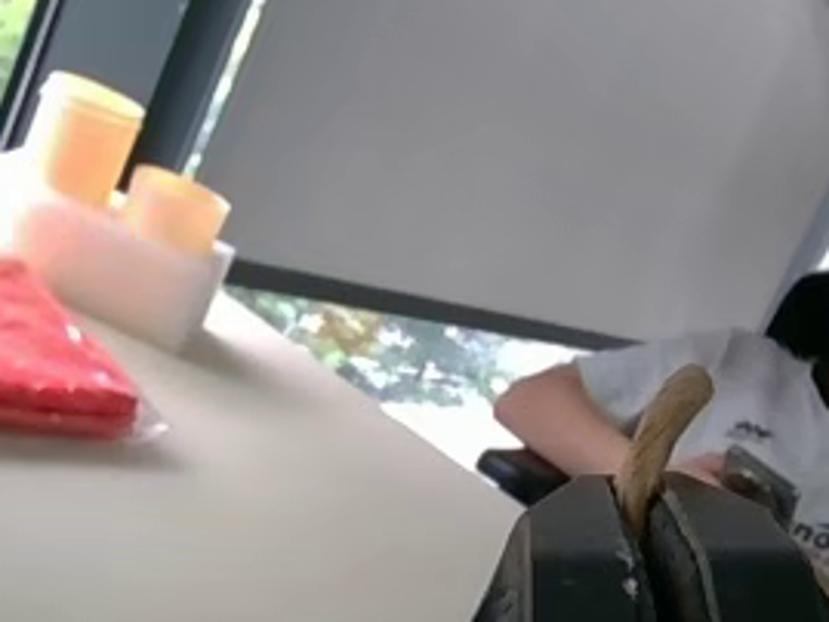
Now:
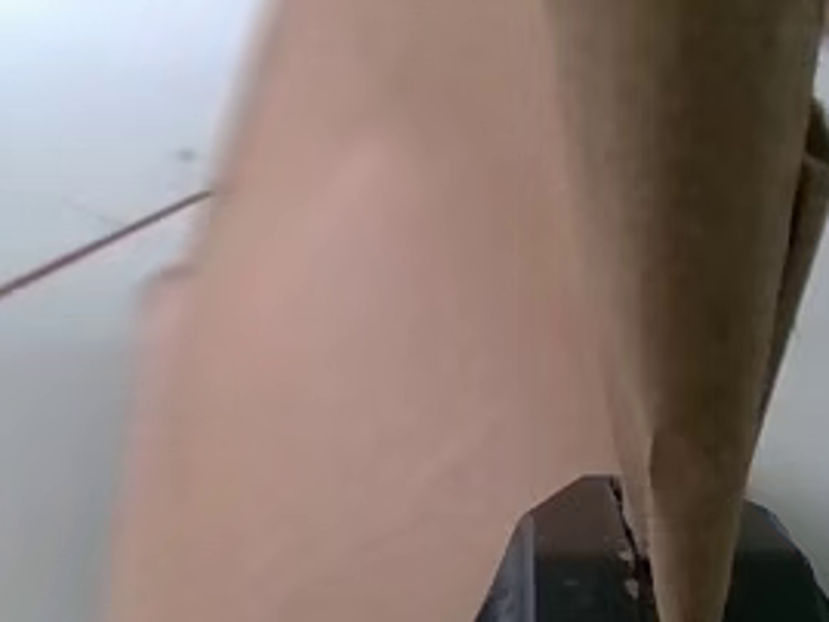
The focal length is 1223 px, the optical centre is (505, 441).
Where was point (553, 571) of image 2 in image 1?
on the gripper
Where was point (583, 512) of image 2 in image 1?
on the gripper
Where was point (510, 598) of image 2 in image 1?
on the gripper
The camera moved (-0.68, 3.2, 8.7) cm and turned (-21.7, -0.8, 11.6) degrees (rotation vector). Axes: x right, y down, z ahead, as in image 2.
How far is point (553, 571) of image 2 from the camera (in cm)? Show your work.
Match in image 1: it moves with the camera, so can't triangulate
Depth by eye ≈ 7.1 cm
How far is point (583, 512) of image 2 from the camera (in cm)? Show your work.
Match in image 1: it moves with the camera, so can't triangulate
Depth by eye ≈ 7.7 cm
